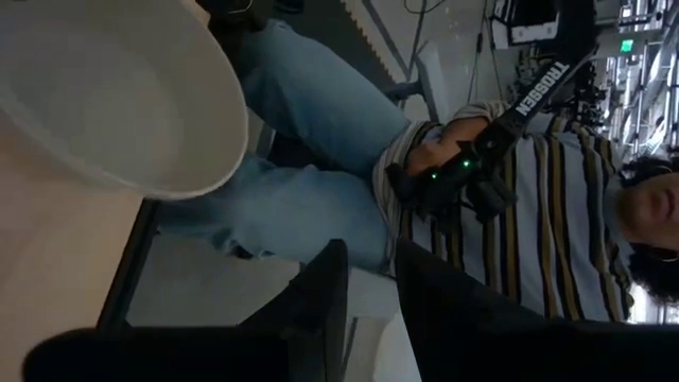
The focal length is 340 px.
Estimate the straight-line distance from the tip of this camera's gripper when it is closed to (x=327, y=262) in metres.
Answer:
0.028

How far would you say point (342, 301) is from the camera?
8.9 cm

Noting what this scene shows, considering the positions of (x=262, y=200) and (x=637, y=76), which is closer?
(x=262, y=200)

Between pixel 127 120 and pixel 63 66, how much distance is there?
0.057 metres

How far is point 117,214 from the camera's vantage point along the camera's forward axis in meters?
0.295

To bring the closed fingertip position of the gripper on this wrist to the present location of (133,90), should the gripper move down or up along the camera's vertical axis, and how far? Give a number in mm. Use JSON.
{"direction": "up", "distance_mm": 109}

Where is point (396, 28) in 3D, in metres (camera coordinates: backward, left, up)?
(-1.951, -0.308, 0.949)

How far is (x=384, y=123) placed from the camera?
2.293 ft

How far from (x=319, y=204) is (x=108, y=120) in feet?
1.218

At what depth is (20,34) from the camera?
231 millimetres

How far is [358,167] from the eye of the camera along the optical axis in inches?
28.02

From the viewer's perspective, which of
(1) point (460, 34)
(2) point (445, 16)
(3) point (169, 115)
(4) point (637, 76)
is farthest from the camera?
(4) point (637, 76)

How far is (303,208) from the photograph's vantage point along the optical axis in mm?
591

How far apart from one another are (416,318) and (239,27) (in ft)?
1.216

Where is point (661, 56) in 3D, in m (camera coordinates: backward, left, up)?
(-3.071, -2.879, 1.242)

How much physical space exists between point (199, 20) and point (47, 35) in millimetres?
117

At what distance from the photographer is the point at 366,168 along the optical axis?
0.712 meters

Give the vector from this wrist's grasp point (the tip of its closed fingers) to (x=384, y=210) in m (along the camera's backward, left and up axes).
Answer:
(-0.583, -0.075, -0.013)

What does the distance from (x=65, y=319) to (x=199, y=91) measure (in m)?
0.227

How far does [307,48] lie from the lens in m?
0.647

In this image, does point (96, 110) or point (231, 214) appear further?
point (231, 214)

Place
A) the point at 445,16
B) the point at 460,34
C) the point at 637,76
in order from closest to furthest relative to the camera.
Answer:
the point at 445,16 < the point at 460,34 < the point at 637,76

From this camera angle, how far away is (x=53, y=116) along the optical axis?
0.249 meters

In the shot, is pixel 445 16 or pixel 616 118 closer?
pixel 445 16

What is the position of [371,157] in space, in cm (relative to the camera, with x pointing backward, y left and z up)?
(-70.1, -6.0, 7.5)

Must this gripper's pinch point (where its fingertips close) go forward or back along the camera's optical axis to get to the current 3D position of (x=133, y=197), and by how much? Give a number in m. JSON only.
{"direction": "forward", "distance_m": 0.197}

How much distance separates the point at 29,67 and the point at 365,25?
1.670 metres
